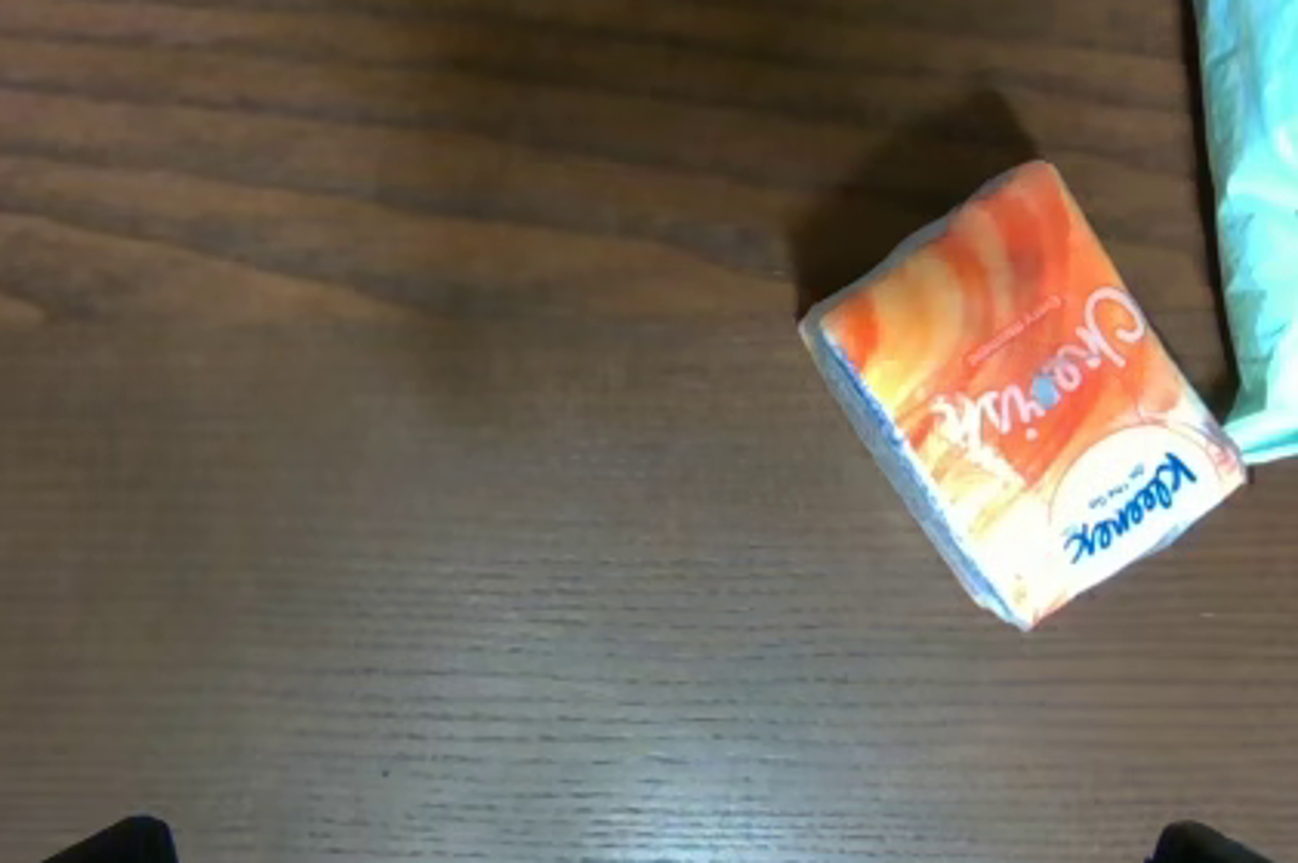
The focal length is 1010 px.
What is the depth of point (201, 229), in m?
0.20
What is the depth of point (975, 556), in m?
0.19
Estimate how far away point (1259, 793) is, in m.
0.23
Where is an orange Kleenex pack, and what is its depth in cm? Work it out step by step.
Location: (1052, 448)
Endpoints: (916, 238), (1125, 562)
Apparent span = √((1125 - 916)² + (562 - 238)²) = 386 px
Physical span ≈ 7.2 cm
Distance = focal length × physical span / apparent span = 1010 × 7.2 / 386 = 18.8 cm
